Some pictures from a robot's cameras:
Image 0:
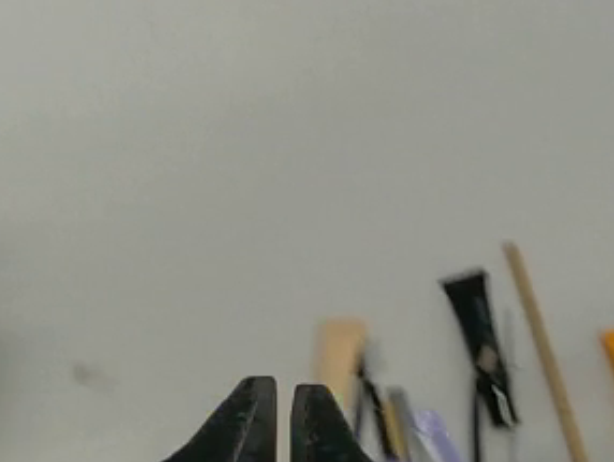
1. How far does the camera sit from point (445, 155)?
Close to 58.1 centimeters.
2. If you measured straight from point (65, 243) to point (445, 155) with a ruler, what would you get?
I get 26.0 centimeters.
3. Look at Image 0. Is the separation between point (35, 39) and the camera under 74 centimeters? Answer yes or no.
Yes.
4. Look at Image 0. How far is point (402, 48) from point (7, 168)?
Roughly 28.5 centimeters in a straight line.
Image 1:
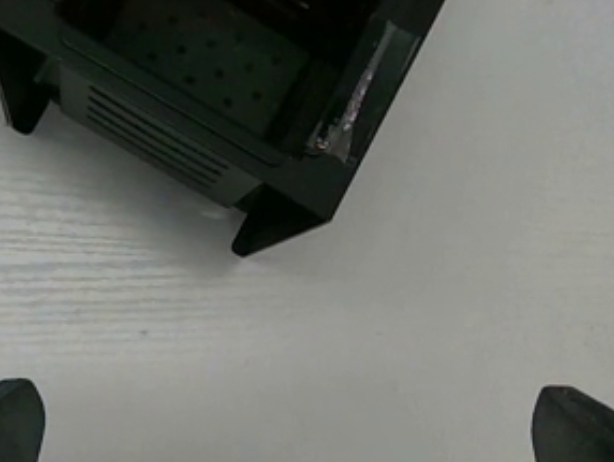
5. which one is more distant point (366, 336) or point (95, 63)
Farther: point (366, 336)
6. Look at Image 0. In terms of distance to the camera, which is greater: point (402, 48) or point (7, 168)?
Point (402, 48) is the more distant one.
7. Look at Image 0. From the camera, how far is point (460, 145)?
58.8 centimeters, roughly.
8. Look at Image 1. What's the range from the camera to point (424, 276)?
Close to 38.0 centimeters.
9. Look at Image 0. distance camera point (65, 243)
Around 48.1 centimeters.
